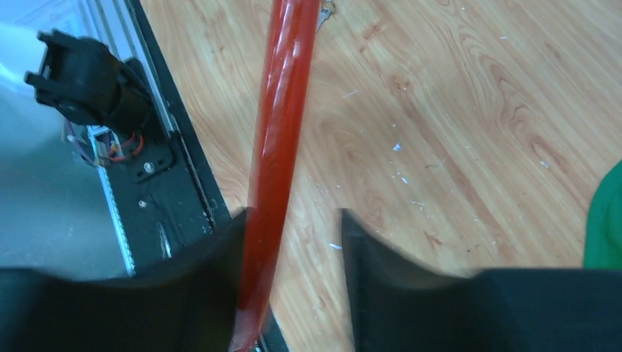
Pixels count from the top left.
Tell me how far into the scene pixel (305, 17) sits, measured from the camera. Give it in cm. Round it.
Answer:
11 cm
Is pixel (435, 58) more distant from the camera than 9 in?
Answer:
yep
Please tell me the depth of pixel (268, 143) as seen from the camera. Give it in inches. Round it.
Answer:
4 in
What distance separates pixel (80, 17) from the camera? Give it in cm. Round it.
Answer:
54 cm
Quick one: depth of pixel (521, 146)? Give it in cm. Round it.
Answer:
36 cm
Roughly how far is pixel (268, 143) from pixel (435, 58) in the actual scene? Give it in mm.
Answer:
365 mm
